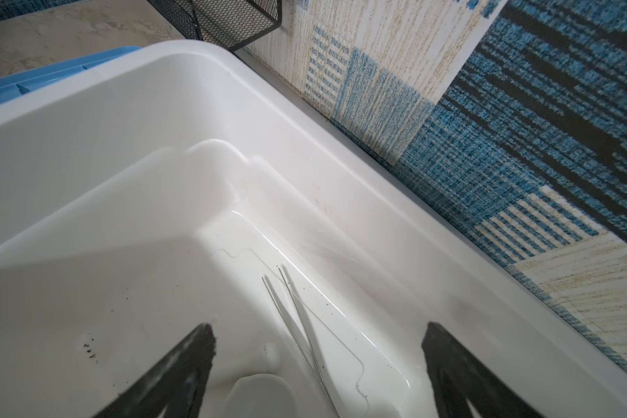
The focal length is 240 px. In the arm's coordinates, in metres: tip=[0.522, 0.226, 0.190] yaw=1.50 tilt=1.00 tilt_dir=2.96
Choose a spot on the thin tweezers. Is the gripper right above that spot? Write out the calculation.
Thin tweezers: pixel (304, 328)
Where the gripper would land: (288, 347)
Gap right in the picture ~ 0.015 m
Gap up in the picture ~ 0.016 m
Picture right, in the arm's axes = (cos(yaw), sin(yaw)) = (cos(1.50), sin(1.50)) = (0.071, 0.997)
Picture up, in the arm's axes = (-sin(yaw), cos(yaw)) = (-0.997, 0.071)
Move = gap right * picture right + gap up * picture up = 0.015 * (0.071, 0.997) + 0.016 * (-0.997, 0.071) = (-0.015, 0.016) m
New position = tip + move = (0.522, 0.226) + (-0.015, 0.016) = (0.507, 0.242) m
Length of the move = sqrt((-0.015)**2 + 0.016**2) = 0.022 m
Lined up (within 0.02 m)? 0.022 >= 0.02, so no
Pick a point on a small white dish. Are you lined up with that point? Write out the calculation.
Small white dish: pixel (260, 394)
Where the gripper would land: (288, 347)
Gap right in the picture ~ -0.022 m
Gap up in the picture ~ -0.032 m
Picture right, in the arm's axes = (cos(yaw), sin(yaw)) = (cos(1.50), sin(1.50)) = (0.071, 0.997)
Picture up, in the arm's axes = (-sin(yaw), cos(yaw)) = (-0.997, 0.071)
Move = gap right * picture right + gap up * picture up = -0.022 * (0.071, 0.997) + (-0.032) * (-0.997, 0.071) = (0.030, -0.024) m
New position = tip + move = (0.522, 0.226) + (0.030, -0.024) = (0.552, 0.202) m
Length of the move = sqrt(0.030**2 + (-0.024)**2) = 0.038 m
Lined up (within 0.02 m)? 0.038 >= 0.02, so no
